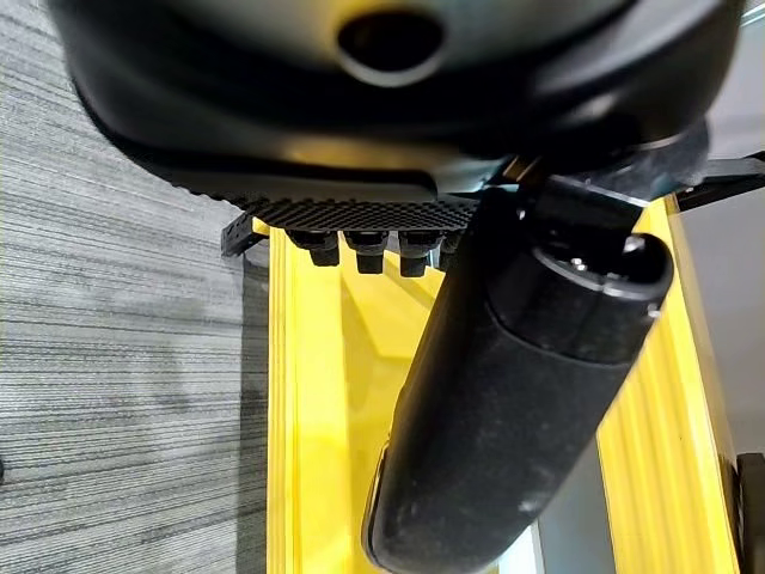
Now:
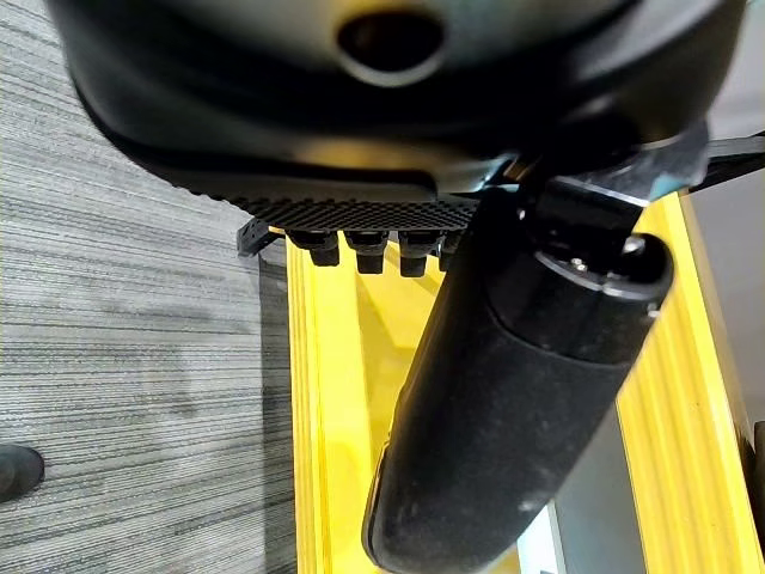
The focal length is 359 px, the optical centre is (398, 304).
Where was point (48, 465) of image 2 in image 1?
[8, 468]
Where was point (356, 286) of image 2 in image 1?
[341, 290]
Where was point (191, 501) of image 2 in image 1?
[160, 509]
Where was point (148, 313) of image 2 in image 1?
[123, 312]
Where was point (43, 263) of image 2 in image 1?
[13, 256]
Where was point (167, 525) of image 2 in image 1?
[134, 533]
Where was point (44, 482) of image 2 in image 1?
[4, 486]
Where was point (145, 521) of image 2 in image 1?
[110, 529]
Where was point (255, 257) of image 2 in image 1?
[239, 258]
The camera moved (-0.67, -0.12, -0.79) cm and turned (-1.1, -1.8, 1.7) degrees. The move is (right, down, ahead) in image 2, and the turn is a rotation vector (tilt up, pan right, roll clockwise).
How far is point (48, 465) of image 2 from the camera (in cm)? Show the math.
In image 1: (8, 468)
Lens distortion: small
Corrected for the turn = (8, 468) rotated by (1.1, 1.8, -1.7) degrees = (40, 465)
Disparity in x = 40 - 48 = -8 px, too small to triangulate
Depth by eye ~ 42.7 cm
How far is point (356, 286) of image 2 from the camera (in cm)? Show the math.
In image 1: (341, 290)
Lens distortion: small
Corrected for the turn = (341, 290) rotated by (1.1, 1.8, -1.7) degrees = (352, 285)
Disparity in x = 352 - 356 = -4 px, too small to triangulate
Depth by eye ~ 52.0 cm
